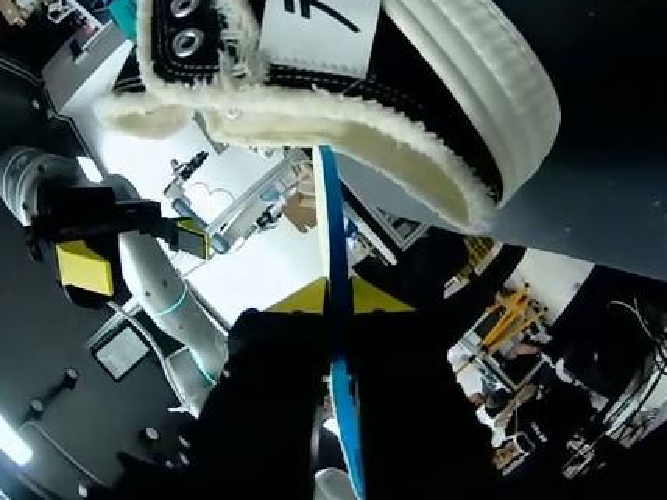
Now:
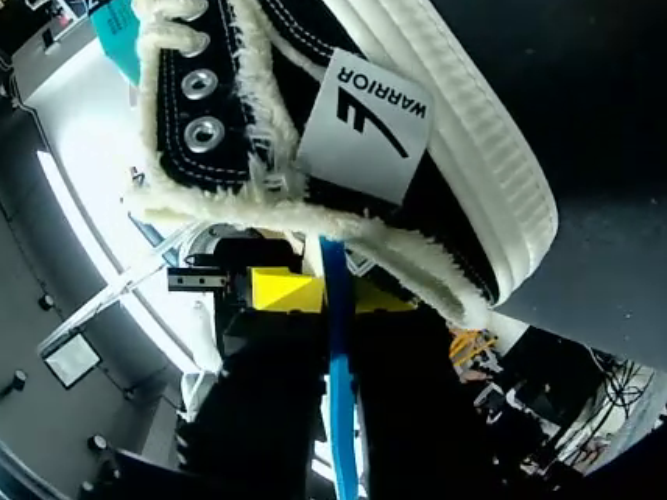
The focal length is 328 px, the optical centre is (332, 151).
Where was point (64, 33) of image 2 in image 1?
[91, 41]
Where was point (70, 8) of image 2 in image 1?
[95, 17]
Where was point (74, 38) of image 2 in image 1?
[102, 44]
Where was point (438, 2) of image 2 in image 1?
out of view
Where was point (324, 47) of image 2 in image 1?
out of view
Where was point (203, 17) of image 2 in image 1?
out of view
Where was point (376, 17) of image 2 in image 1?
out of view
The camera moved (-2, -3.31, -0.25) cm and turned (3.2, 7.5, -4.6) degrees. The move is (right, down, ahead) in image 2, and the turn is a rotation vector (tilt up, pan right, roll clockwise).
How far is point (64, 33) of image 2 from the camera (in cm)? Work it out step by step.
Same point in image 1: (91, 41)
Lens distortion: too large to triangulate
Depth by eye: about 223.3 cm
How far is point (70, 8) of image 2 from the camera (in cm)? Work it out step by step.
Same point in image 1: (95, 17)
Lens distortion: too large to triangulate
Depth by eye: about 202.2 cm
